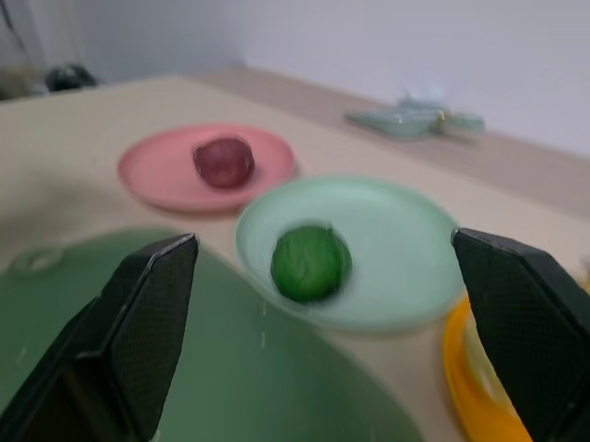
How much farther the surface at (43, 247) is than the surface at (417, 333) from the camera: 6.0 cm.
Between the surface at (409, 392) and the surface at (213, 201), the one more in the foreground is the surface at (409, 392).
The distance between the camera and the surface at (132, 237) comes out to 32.0 cm.
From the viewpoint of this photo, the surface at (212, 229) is 33.4 cm away.
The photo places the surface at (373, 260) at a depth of 29.8 cm.
